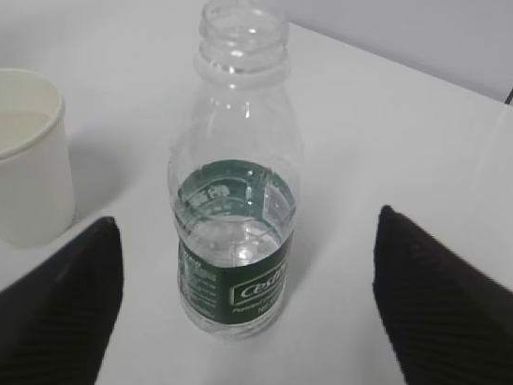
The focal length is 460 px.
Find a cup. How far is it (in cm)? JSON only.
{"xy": [11, 169], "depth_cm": 23.4}
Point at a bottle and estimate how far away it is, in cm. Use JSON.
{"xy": [236, 150], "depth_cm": 17.8}
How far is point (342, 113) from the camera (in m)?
0.398
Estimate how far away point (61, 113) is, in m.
0.249
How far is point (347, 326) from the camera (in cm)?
26.1
